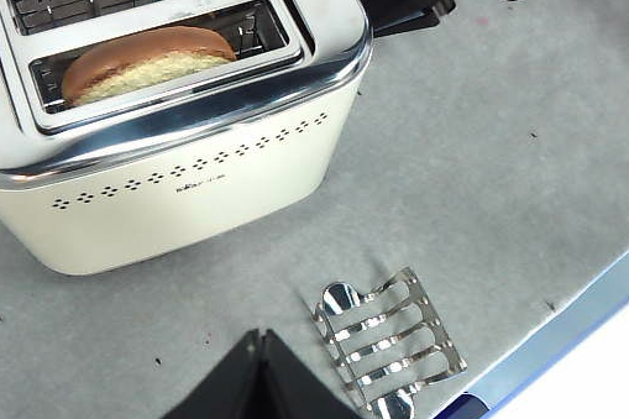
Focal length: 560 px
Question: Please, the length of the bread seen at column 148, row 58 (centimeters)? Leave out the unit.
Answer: 9.3

